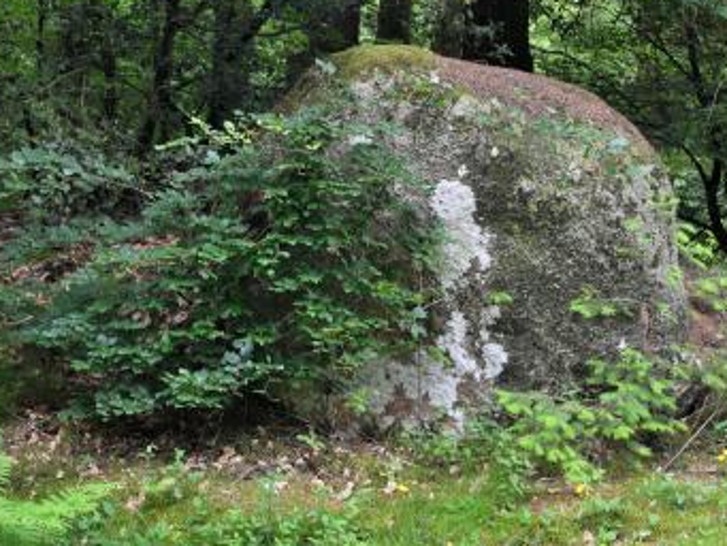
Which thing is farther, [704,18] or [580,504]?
[704,18]

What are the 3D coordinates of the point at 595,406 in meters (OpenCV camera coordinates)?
(1.47, 0.84, 5.97)

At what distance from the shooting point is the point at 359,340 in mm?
5711

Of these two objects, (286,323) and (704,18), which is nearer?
(286,323)

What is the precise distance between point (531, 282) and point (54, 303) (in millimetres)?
3031

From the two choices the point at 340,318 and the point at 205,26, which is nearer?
the point at 340,318

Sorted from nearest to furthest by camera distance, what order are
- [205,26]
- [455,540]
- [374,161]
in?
[455,540] < [374,161] < [205,26]

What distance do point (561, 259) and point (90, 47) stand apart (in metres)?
5.02

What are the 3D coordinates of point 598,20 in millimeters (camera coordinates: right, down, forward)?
(3052, -3283, 11900)

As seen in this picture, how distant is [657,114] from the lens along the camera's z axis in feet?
35.4

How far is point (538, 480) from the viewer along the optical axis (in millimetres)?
5503

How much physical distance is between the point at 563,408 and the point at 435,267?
3.92ft

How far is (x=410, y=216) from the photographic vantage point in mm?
6040

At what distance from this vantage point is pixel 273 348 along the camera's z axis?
232 inches

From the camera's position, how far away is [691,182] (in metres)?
14.2

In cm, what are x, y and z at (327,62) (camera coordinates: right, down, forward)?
(-25, -145, 644)

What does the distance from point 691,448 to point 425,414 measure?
1.68 m

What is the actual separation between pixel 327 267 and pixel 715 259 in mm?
4802

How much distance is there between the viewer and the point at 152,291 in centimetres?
588

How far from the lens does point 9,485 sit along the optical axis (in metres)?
5.26

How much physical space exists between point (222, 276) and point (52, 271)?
7.02 ft

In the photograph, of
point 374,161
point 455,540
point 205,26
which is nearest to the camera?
point 455,540

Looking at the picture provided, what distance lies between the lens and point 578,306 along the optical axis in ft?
19.1
